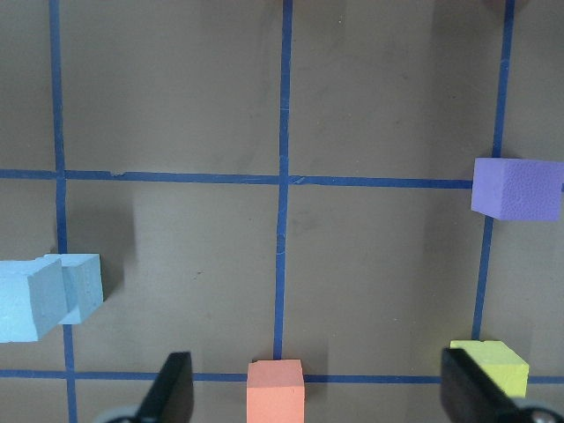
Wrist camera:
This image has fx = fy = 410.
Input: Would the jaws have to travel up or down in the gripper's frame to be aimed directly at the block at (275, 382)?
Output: In gripper coordinates, pointing straight at the block at (275, 382) requires the gripper to move down.
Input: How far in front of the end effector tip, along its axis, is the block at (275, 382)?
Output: Only counting the approach direction, the block at (275, 382) is forward of the fingertip plane by 27 cm.
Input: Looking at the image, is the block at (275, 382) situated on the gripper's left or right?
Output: To grasp the block at (275, 382), the jaws have to slide left.
